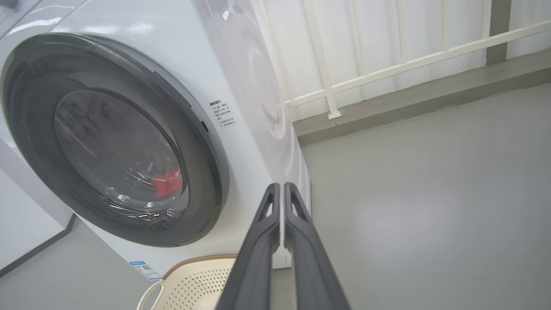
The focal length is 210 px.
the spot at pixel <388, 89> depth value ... 1.322 m
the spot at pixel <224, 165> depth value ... 0.417 m
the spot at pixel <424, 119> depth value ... 1.072 m
